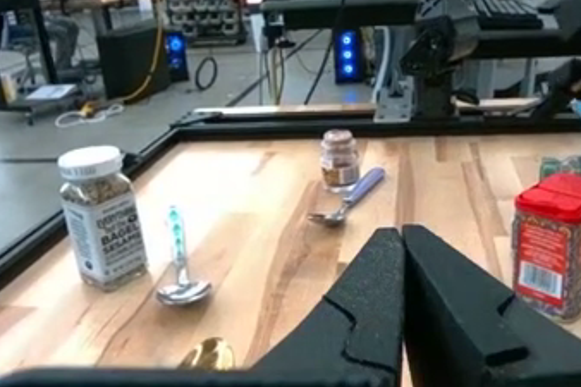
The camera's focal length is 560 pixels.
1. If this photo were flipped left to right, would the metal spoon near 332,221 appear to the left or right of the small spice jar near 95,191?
left
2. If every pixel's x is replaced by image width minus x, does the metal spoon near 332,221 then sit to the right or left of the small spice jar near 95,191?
left
